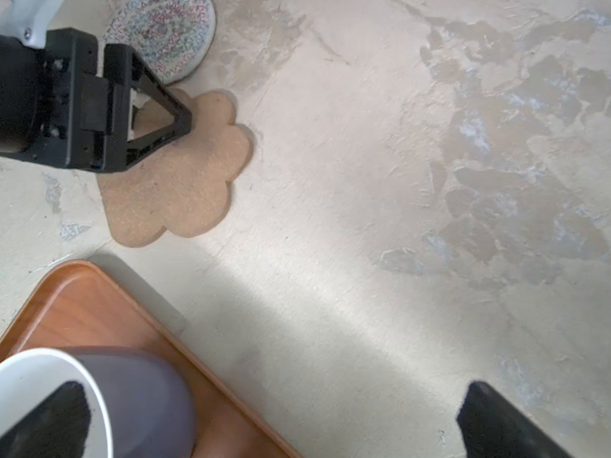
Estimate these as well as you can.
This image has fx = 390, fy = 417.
- Tool tip moves 20 cm along its heading. Still short of the tray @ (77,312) afterwards? Return a boolean.
= False
- So is the tray left of the fingers, or right of them?
= left
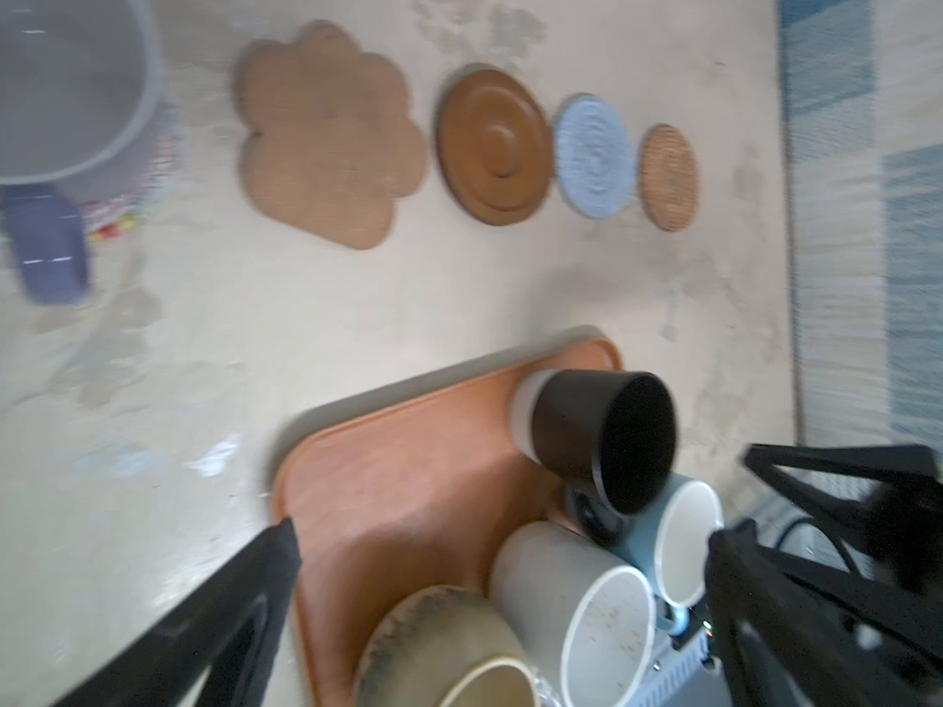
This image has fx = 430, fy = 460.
- Tool tip moves 30 cm along its heading. Still short of the orange-brown tray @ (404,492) afterwards? Return a boolean.
= False
- So is the black mug left of the fingers, or right of them?
= right
